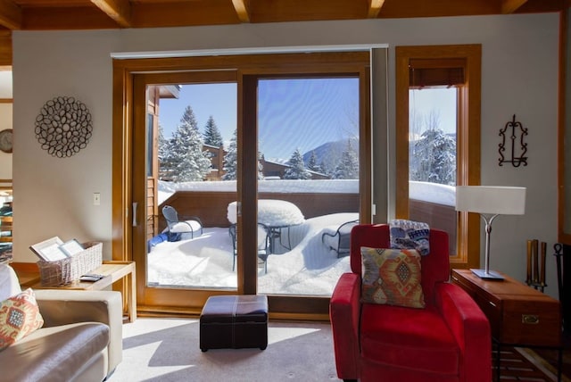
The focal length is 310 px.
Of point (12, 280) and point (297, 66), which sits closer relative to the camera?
point (12, 280)

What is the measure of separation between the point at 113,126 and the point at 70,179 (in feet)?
2.18

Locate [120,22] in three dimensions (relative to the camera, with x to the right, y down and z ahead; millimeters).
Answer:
(-1501, -1534, 2828)

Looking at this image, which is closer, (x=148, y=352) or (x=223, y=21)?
(x=148, y=352)

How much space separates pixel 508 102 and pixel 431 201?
105 centimetres

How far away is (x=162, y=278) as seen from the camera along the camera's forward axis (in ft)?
10.0

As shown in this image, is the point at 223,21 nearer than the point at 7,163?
Yes

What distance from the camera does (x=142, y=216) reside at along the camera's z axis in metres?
3.04

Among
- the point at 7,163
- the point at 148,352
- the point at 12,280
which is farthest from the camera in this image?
the point at 7,163

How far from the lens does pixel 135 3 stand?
287cm

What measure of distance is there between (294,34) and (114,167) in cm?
207

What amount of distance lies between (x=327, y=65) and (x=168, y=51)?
146 cm

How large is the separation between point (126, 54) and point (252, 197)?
176 centimetres

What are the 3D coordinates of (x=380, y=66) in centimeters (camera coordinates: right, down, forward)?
(83, -109, 271)

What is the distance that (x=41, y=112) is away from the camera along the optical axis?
296 cm

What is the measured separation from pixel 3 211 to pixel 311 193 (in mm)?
5256

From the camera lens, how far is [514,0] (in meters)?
2.53

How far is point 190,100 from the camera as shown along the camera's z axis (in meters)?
2.98

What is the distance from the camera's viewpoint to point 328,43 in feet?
9.03

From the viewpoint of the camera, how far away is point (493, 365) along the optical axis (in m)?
2.12

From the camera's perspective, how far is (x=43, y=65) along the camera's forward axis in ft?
9.77

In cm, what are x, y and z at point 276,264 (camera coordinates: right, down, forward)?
(-9, 70, 294)

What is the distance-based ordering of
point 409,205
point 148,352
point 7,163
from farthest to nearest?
point 7,163
point 409,205
point 148,352
